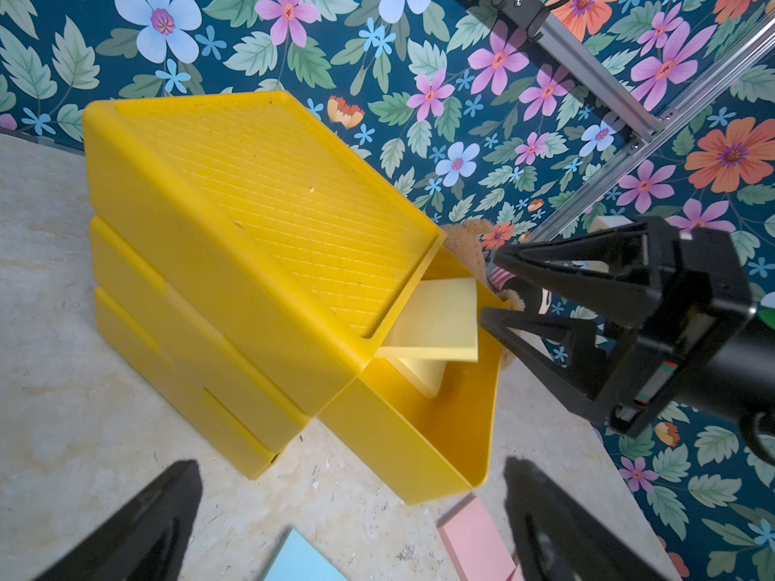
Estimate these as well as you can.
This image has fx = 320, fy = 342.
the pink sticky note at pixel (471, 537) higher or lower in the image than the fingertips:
lower
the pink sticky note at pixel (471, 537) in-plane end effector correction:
right: 13.6 centimeters, down: 32.9 centimeters
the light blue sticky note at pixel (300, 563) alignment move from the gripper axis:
left: 5.0 centimeters, down: 24.0 centimeters
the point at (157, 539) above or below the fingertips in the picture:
below
